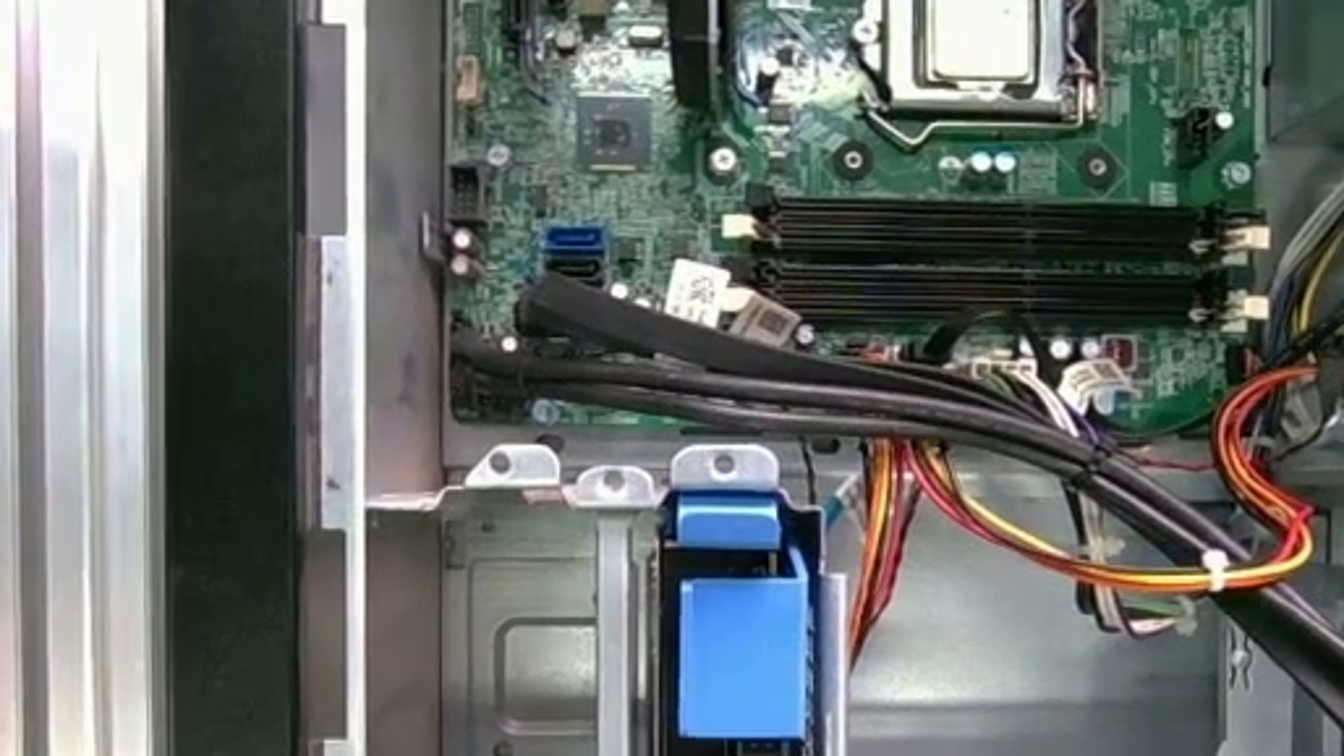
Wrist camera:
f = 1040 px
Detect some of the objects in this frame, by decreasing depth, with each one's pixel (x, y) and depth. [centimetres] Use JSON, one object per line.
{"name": "black RAM slot", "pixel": [824, 296], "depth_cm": 30.1}
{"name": "black RAM slot", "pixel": [790, 228], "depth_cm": 30.0}

